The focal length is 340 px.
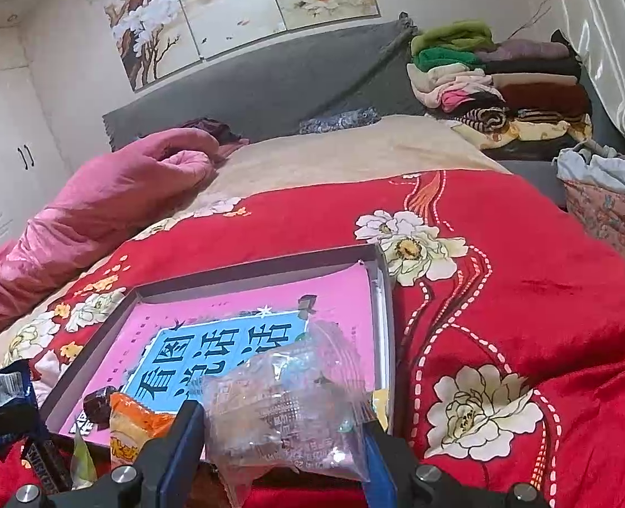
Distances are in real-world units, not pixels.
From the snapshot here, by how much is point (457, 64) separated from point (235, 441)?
5.869ft

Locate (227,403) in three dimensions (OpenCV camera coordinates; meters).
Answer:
(-0.028, 0.050, 0.105)

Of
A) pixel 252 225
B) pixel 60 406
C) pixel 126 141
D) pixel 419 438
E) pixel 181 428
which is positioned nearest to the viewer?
pixel 181 428

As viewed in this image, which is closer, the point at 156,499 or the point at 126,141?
the point at 156,499

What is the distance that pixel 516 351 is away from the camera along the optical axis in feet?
0.625

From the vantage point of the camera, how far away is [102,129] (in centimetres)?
224.7

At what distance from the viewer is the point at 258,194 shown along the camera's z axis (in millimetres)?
708

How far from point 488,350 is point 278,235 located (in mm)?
350

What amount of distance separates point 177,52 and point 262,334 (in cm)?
248.6

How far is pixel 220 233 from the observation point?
0.562 metres

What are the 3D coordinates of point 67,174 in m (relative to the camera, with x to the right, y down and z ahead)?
(-2.105, -0.818, 2.410)

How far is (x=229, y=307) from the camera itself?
0.346m

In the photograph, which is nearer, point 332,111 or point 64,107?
point 332,111

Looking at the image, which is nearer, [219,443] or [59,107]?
[219,443]

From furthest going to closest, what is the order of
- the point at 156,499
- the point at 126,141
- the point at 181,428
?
1. the point at 126,141
2. the point at 181,428
3. the point at 156,499

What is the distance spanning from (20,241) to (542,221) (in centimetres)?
108.2

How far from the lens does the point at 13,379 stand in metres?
0.158

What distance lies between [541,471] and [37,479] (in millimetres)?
365

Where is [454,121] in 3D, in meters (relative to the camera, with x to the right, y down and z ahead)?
(0.658, -0.634, 1.410)

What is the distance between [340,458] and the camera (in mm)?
94

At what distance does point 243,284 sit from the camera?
0.366 metres

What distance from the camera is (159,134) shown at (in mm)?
1207

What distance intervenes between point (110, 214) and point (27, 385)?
0.705 metres
